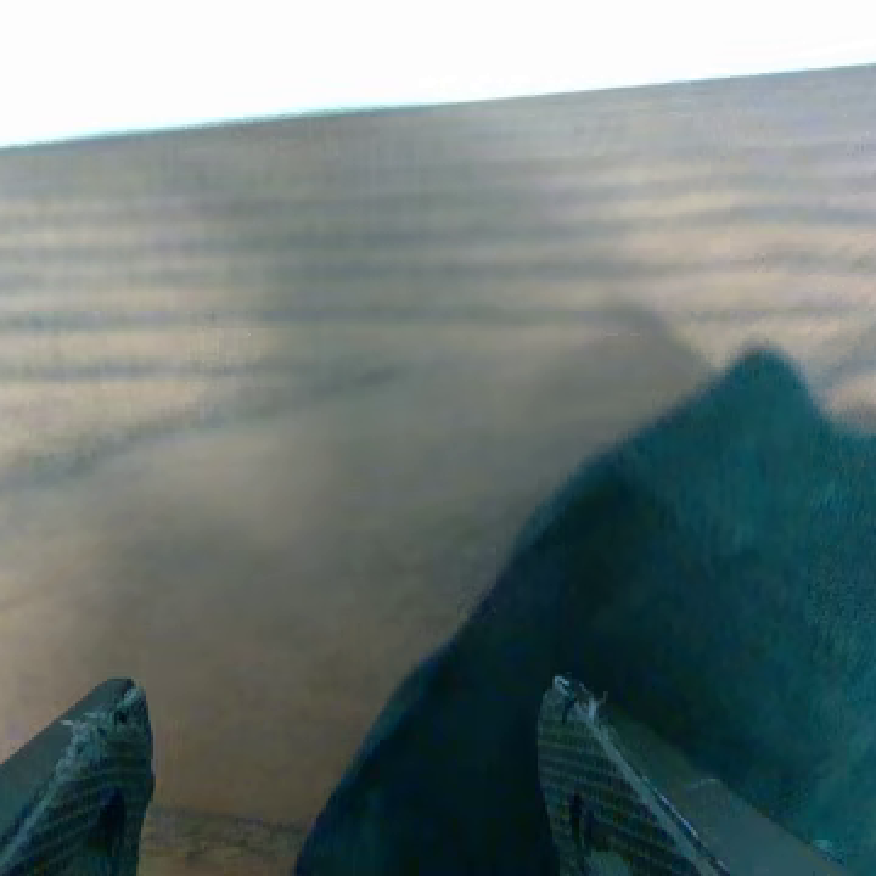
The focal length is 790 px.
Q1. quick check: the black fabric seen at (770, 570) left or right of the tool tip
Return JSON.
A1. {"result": "right"}

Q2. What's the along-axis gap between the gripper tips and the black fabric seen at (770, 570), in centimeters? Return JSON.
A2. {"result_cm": 2.9}

